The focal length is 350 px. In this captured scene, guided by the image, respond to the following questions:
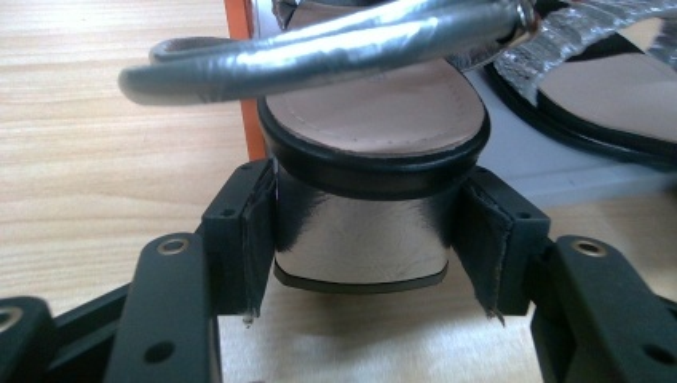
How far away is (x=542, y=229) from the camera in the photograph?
0.247 feet

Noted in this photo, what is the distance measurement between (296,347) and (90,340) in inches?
2.68

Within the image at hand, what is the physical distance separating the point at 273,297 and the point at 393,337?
0.045 meters

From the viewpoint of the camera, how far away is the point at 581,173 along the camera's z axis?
0.505 ft

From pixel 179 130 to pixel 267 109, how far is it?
10.8cm

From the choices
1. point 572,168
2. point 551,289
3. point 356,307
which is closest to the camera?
point 551,289

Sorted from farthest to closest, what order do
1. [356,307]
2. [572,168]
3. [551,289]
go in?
[572,168] > [356,307] > [551,289]

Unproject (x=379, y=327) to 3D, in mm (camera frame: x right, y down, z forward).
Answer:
(14, 48, 122)

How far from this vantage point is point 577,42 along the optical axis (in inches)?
5.96

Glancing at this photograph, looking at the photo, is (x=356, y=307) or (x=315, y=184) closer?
(x=315, y=184)

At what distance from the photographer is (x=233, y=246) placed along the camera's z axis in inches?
2.99

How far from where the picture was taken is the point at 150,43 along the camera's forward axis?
0.217 m

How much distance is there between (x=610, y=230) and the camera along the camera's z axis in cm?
14.9

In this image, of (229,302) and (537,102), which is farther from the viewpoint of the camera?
(537,102)

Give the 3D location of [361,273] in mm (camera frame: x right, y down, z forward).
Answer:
(6, 22, 93)

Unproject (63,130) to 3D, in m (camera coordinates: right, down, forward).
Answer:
(-0.137, -0.031, 0.171)

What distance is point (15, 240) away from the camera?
0.444ft

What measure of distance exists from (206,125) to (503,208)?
148 millimetres

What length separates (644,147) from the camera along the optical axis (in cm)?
15.1

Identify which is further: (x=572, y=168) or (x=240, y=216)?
(x=572, y=168)

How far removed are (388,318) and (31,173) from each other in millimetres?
168

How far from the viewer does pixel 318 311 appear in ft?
0.408

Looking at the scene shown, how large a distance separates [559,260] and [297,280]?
0.212 feet
